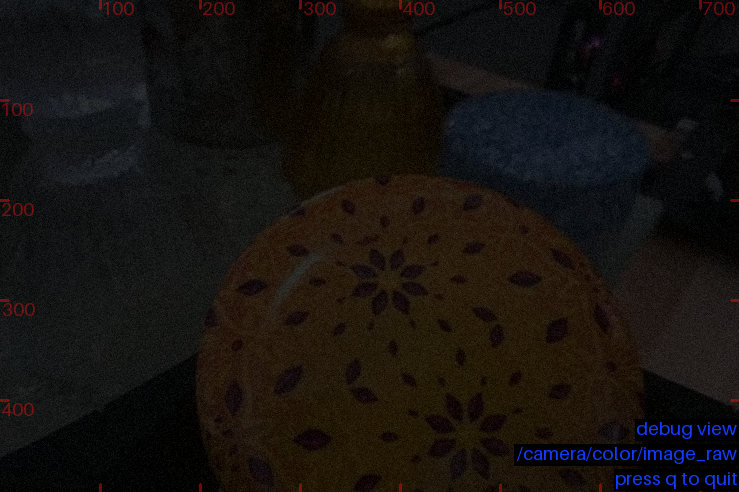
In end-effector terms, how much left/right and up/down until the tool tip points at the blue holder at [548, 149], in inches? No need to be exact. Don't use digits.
two inches right, one inch up
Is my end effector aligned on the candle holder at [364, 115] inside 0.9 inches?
no
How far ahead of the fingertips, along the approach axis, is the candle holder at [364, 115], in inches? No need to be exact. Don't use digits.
four inches
